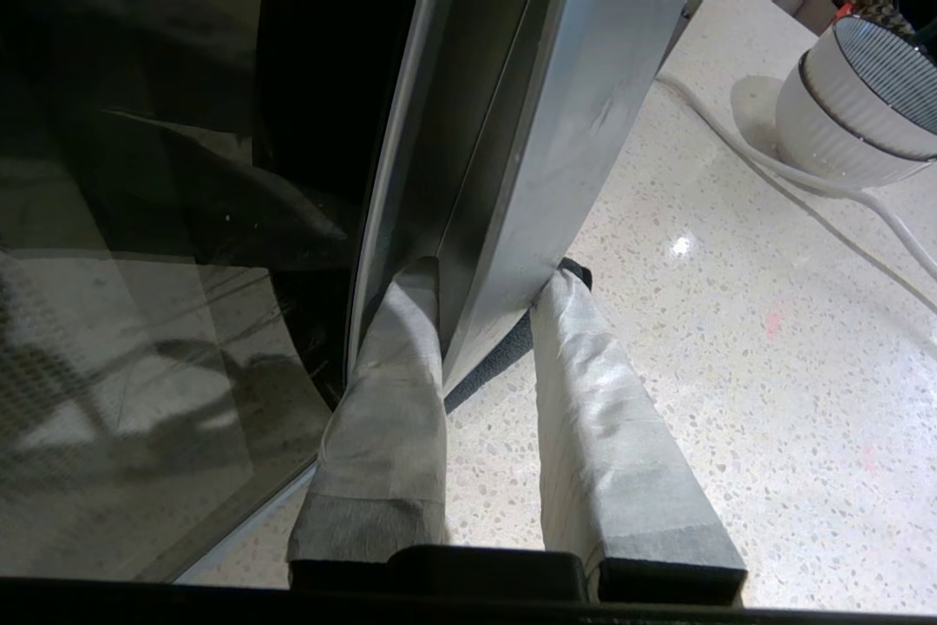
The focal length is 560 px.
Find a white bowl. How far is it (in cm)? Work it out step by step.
Position in the image: (822, 148)
Edge pixels: (779, 95), (888, 182)
Apparent span = sqrt((888 - 779)^2 + (182 - 95)^2) = 139 px
Physical span ≈ 8.9 cm
Distance from the camera = focal length * physical span / apparent span = 560 * 8.9 / 139 = 35.9 cm
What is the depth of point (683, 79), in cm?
42.6
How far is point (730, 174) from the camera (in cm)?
38.7
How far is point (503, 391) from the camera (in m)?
0.273
